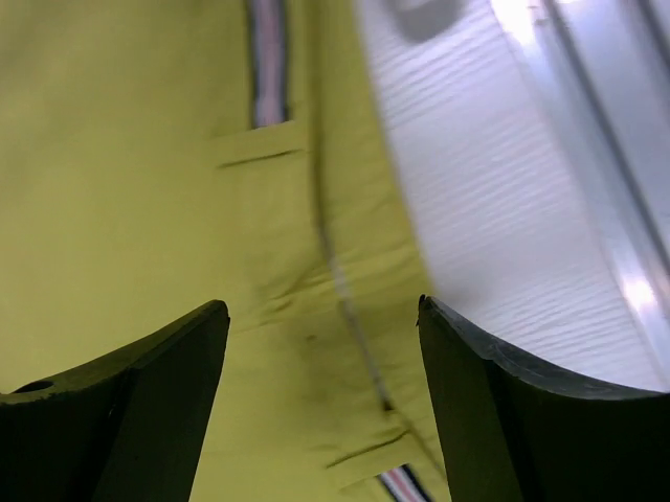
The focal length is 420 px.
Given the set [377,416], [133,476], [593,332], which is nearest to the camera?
[133,476]

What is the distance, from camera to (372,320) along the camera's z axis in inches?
7.88

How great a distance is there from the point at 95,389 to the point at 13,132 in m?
0.244

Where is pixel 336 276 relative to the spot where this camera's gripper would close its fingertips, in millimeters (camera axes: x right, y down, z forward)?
(5, -8, 52)

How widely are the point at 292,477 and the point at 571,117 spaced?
0.756 ft

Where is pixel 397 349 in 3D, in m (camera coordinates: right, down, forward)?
(0.029, 0.046, 0.200)

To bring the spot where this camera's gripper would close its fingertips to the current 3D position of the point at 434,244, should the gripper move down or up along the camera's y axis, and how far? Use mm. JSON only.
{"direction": "up", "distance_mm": 24}

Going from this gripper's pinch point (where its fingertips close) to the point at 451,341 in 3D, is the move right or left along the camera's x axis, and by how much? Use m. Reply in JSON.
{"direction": "right", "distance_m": 0.035}

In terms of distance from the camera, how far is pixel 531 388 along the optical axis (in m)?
0.068

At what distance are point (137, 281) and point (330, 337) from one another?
11.8 centimetres

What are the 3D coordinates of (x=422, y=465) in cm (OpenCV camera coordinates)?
(4.4, 10.8, 21.0)

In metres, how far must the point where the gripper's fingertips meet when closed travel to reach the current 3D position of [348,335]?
0.060

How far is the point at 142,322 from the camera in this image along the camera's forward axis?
24.2 centimetres

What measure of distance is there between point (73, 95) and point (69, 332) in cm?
14.3

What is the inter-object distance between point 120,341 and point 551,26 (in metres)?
0.275

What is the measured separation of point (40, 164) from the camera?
0.240 metres

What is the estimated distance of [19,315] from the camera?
0.871ft

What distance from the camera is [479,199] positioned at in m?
0.182

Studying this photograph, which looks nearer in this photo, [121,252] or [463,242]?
[463,242]

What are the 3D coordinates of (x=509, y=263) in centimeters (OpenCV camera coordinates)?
(7.7, 0.4, 18.4)

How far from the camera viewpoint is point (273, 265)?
0.684ft

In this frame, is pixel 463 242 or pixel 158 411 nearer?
pixel 158 411

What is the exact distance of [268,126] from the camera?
19.3cm

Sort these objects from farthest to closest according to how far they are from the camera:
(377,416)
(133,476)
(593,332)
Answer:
(377,416) → (593,332) → (133,476)

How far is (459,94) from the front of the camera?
176 millimetres

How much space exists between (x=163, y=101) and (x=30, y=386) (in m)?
0.171

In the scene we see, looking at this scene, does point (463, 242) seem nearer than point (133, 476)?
No
